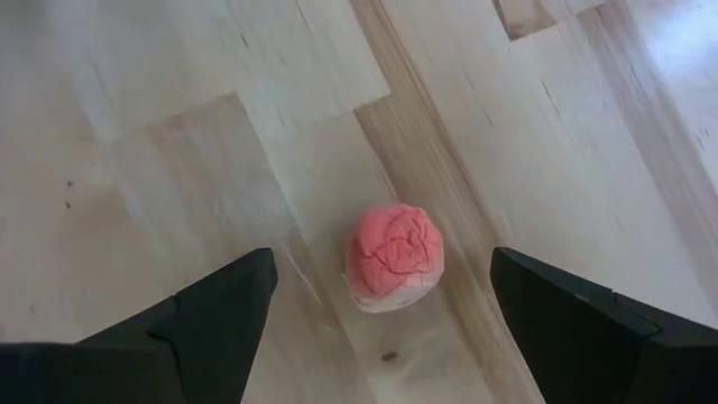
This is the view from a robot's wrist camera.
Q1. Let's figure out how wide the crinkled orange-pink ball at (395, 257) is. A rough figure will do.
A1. Best guess: 1 in.

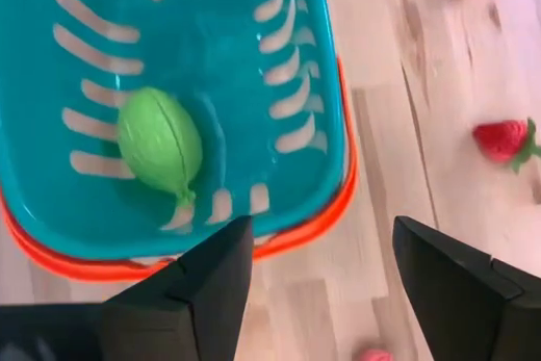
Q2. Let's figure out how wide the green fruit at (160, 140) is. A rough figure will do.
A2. Best guess: 2 in.

